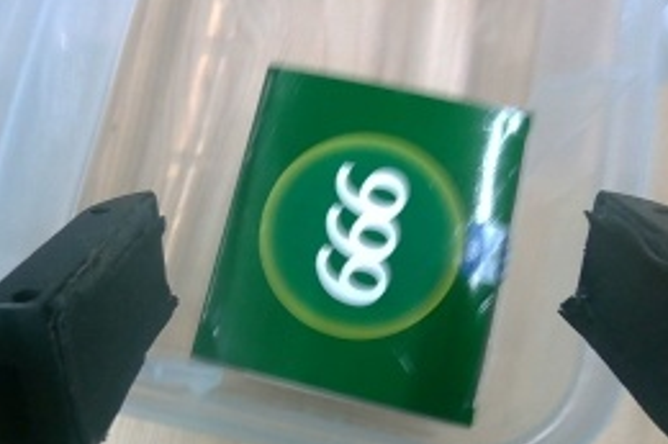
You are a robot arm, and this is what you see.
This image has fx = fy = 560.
Which way should the box at [14, 91] slide to get farther from the centre of the photo, right or left?
Answer:
left
To move the box at [14, 91] away from the middle of the image, do I slide it left or right?
Answer:
left
